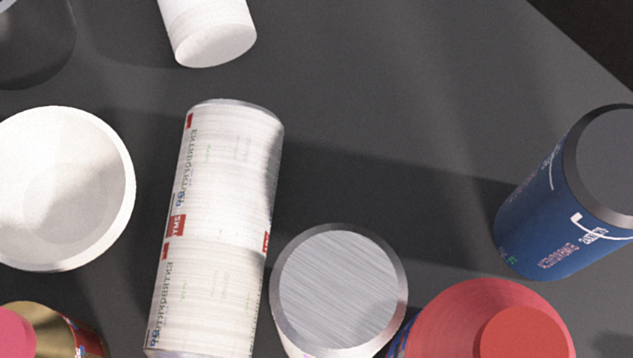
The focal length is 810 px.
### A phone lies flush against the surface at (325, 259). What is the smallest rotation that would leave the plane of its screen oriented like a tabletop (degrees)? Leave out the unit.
0

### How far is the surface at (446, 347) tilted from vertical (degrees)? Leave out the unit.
32

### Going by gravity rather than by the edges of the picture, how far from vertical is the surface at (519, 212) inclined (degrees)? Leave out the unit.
0

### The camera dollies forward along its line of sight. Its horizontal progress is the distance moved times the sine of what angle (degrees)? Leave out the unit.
17

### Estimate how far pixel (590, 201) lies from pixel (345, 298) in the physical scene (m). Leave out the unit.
0.104

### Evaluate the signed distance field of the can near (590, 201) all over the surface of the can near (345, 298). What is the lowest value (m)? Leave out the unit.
0.074

